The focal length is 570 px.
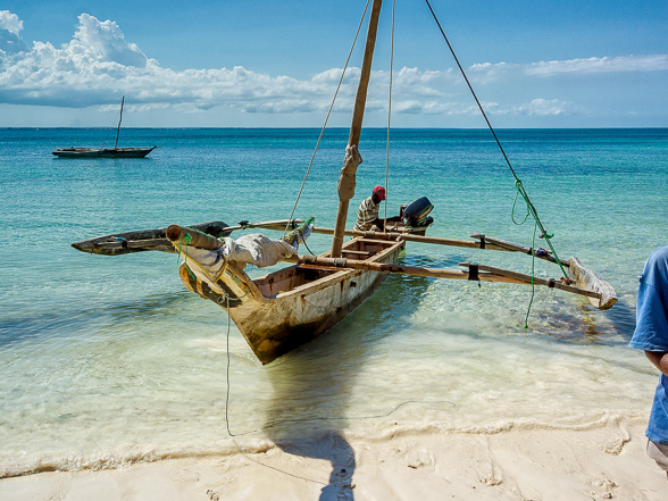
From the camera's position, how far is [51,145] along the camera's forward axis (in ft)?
242

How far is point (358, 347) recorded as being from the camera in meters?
6.91

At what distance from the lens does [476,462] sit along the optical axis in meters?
4.20

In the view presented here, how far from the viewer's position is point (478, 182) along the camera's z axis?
30933mm

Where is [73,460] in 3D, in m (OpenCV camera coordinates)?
(-1.93, 1.55, 4.22)

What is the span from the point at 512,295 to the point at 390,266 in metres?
3.46

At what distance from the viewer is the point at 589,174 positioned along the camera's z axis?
35652 millimetres

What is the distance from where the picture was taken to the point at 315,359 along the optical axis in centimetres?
643

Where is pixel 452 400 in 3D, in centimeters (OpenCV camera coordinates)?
(107, 135, 541)

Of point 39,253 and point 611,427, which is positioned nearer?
point 611,427

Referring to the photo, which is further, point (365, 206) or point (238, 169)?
point (238, 169)

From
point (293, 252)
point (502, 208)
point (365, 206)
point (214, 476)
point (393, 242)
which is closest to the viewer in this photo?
point (214, 476)

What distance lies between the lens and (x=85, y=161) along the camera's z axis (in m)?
44.4

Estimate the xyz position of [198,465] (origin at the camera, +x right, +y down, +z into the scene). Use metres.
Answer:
(-0.99, 1.54, 4.18)

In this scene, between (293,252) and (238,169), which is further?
(238,169)

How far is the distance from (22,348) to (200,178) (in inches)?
1033

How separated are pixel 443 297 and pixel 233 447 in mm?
5458

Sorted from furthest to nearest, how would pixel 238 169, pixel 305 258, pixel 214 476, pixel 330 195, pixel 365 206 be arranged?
pixel 238 169 > pixel 330 195 > pixel 365 206 > pixel 305 258 > pixel 214 476

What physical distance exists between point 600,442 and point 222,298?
10.2 feet

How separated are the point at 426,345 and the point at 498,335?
3.40 feet

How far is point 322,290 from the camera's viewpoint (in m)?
6.64

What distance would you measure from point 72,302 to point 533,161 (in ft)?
155

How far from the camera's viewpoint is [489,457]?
4.29 m
